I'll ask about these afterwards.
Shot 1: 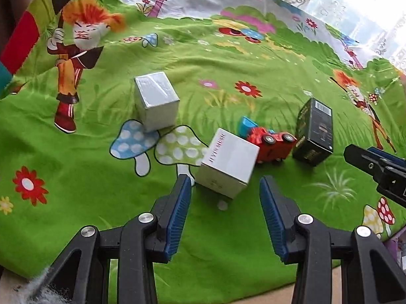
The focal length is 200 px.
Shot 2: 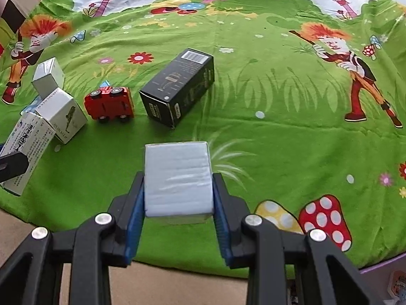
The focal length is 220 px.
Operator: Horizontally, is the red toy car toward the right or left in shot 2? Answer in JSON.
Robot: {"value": "left"}
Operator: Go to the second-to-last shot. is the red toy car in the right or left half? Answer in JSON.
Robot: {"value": "right"}
